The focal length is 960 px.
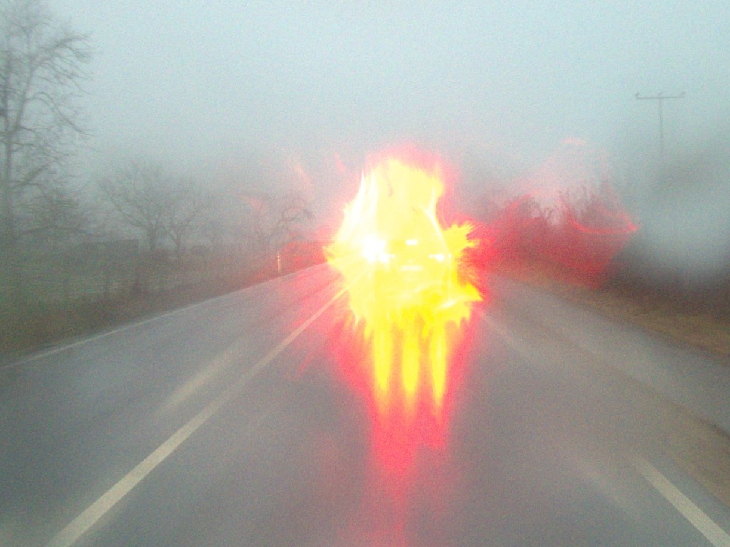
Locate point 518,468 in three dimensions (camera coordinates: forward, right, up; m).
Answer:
(6.64, 1.06, -1.28)

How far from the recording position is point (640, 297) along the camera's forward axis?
2383 cm

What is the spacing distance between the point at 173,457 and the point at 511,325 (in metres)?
12.3

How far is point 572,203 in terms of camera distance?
39.0 metres

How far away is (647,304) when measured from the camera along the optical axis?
23.3 meters

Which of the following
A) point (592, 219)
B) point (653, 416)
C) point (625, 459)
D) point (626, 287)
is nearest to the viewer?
point (625, 459)

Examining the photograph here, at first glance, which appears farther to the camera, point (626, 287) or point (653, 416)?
point (626, 287)

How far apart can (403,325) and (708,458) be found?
48.4 ft

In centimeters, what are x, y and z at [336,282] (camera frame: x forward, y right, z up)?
(2178, -63, -19)

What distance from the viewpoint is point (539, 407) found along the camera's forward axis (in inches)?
351

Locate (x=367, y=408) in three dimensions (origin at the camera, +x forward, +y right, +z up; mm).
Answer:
(8911, 29, -1182)

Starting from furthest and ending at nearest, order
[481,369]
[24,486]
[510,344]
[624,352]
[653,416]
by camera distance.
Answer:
[510,344]
[624,352]
[481,369]
[653,416]
[24,486]

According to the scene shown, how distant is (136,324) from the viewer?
19.1 m

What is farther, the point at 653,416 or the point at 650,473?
the point at 653,416

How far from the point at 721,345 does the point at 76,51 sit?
29334 millimetres

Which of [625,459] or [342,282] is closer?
[625,459]

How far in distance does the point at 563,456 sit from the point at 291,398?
10.9 feet

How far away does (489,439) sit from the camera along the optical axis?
7463 millimetres

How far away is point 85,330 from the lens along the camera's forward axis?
62.7ft

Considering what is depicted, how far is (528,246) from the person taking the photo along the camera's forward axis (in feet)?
166

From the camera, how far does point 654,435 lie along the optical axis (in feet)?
25.6

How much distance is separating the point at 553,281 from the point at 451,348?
1590 cm

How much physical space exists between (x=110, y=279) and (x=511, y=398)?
24501 mm
